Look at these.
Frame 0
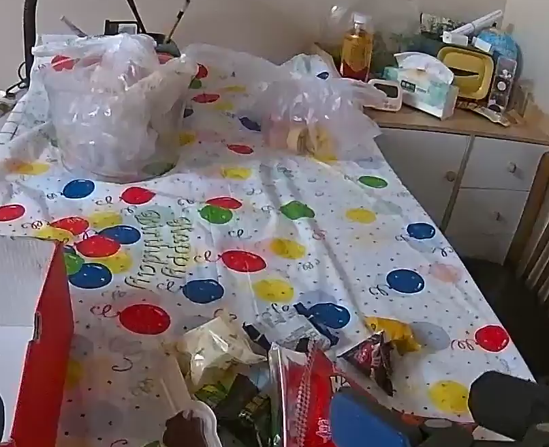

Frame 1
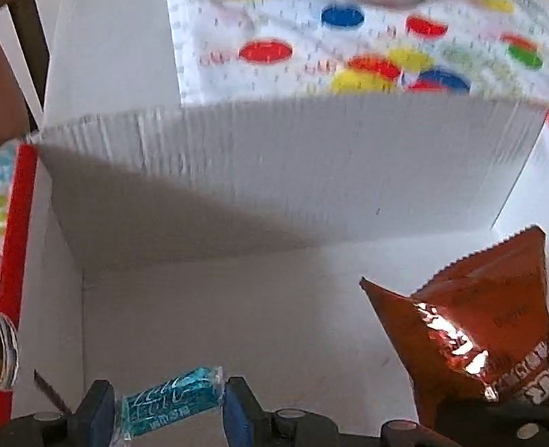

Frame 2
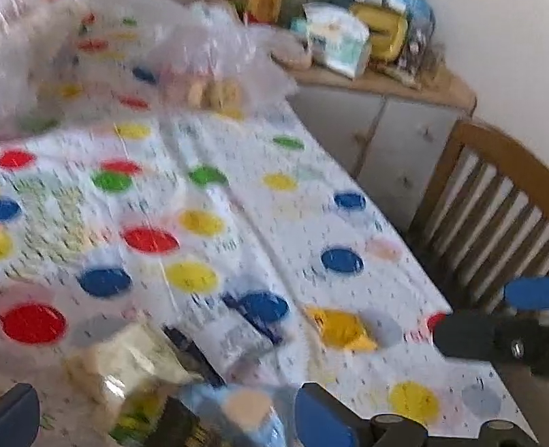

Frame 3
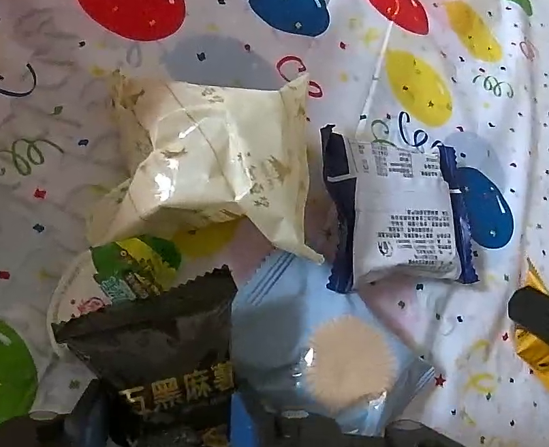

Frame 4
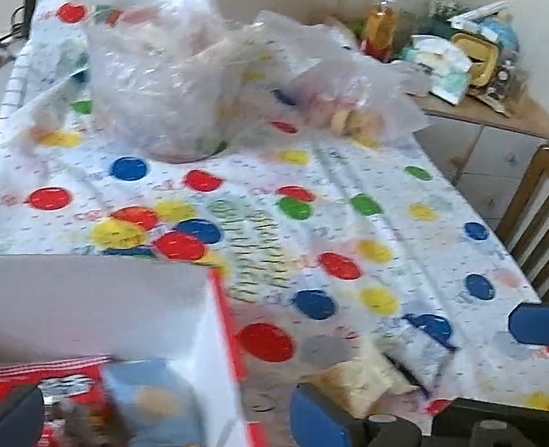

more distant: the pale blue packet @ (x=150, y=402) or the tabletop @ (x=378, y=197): The tabletop
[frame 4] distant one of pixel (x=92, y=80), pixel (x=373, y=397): Pixel (x=92, y=80)
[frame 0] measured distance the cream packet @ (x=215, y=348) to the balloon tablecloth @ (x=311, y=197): 36 centimeters
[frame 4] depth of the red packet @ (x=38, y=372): 33 centimeters
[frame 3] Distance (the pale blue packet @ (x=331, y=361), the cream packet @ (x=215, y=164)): 8 centimeters
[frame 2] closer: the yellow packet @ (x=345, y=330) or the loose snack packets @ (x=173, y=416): The loose snack packets
